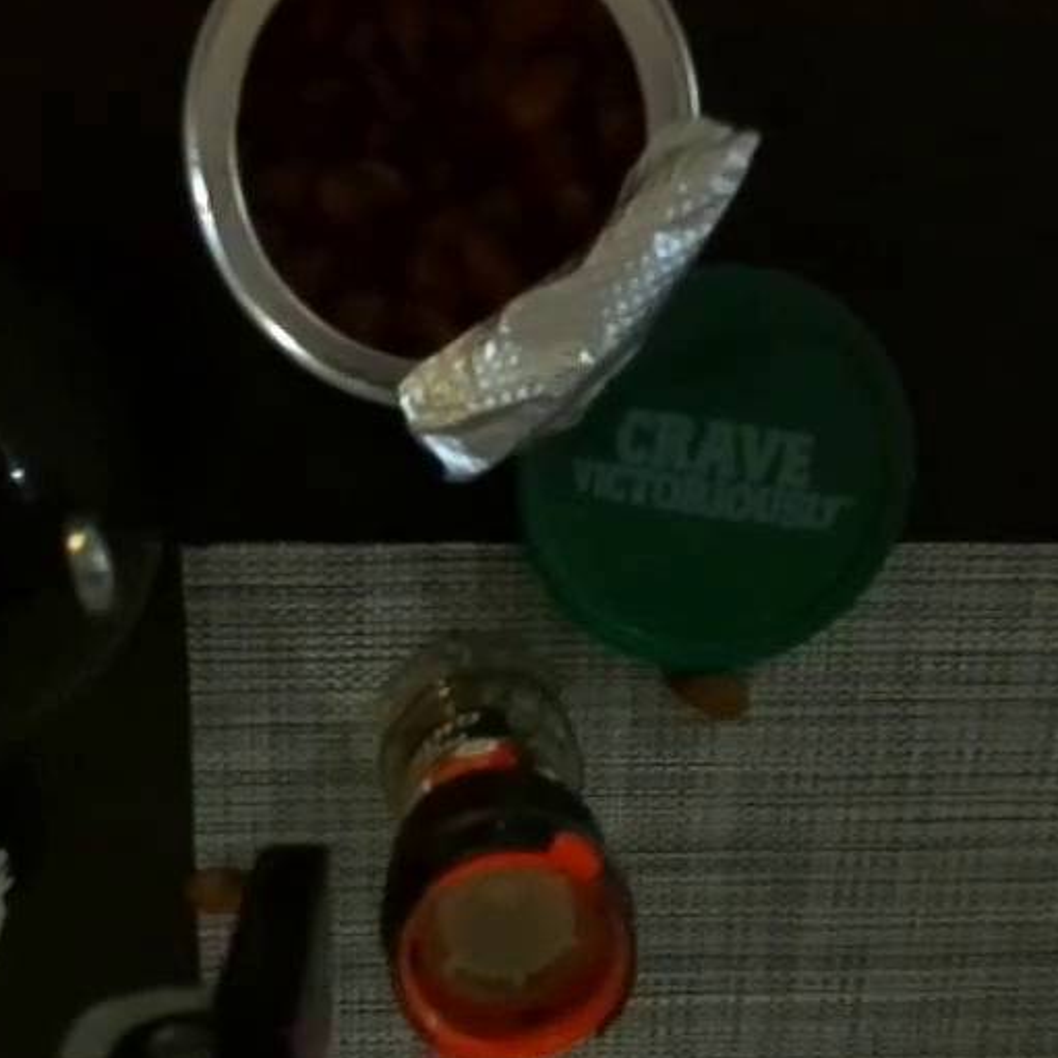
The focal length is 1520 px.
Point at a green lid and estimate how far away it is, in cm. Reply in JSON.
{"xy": [719, 491], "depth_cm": 33.0}
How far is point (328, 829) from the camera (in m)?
0.358
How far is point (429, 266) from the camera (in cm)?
29.0
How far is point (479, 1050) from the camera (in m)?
0.246
